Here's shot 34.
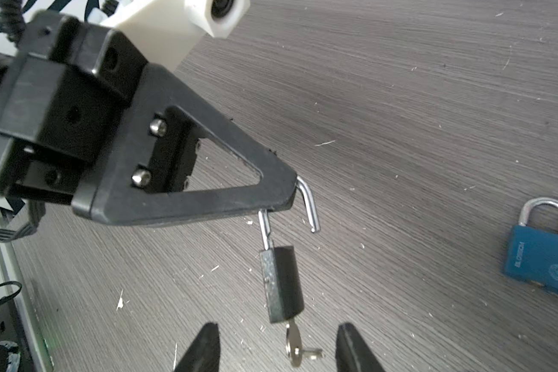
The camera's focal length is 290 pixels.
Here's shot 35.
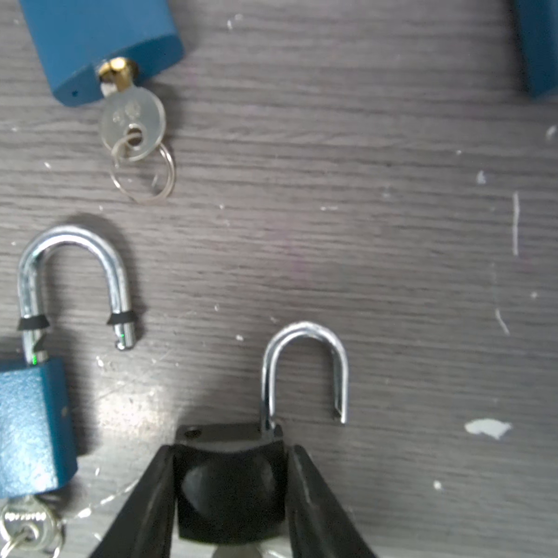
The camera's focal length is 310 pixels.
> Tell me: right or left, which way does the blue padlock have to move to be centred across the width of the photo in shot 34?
left
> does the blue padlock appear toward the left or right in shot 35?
left
